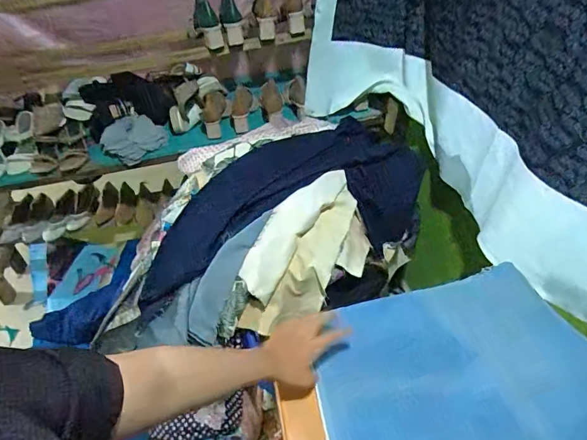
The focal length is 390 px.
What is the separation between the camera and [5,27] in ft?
3.501

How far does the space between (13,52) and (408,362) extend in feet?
4.471

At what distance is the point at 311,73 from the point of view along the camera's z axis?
4.047ft

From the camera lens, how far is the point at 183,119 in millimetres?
1250

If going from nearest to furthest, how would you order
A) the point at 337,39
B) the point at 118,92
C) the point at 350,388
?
the point at 350,388, the point at 337,39, the point at 118,92

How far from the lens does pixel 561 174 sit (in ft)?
2.273

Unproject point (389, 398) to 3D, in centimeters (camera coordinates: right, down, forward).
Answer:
(14.4, 27.1, 61.0)

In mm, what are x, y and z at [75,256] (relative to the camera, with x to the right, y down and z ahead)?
(-954, 161, 1624)

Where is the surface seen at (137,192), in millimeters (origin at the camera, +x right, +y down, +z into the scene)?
(-697, -125, 1685)

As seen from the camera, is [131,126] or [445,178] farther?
[131,126]

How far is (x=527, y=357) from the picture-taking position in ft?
2.036

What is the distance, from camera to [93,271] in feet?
5.381

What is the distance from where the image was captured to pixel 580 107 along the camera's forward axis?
0.638m

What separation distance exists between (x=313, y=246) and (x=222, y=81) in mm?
809

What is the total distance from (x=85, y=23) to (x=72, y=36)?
6.7 centimetres

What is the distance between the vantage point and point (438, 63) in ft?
3.419

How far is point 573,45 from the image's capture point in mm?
647

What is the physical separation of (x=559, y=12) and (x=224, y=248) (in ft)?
2.478

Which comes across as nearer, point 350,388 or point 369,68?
point 350,388

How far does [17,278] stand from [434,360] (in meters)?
1.653

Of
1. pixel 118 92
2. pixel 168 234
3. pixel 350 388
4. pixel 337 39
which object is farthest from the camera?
pixel 118 92

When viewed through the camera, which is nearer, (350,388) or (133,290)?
(350,388)

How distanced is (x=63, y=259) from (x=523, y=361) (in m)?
1.674
